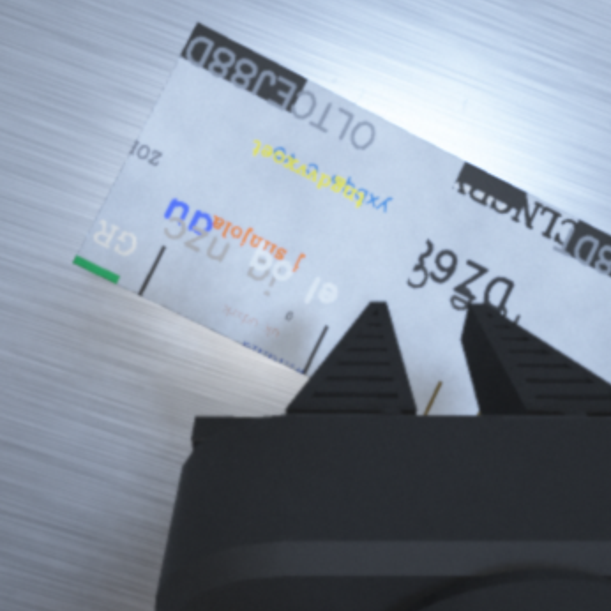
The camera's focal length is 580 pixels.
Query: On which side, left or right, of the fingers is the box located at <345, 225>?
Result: Left!
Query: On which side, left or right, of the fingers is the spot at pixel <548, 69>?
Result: Right!
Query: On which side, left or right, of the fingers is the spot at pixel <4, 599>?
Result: Left!
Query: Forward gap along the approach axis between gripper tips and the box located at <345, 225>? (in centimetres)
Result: It's 7.3 cm.
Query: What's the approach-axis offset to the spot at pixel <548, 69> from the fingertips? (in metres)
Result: Around 0.199 m forward.
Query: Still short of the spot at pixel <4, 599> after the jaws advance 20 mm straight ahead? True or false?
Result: True
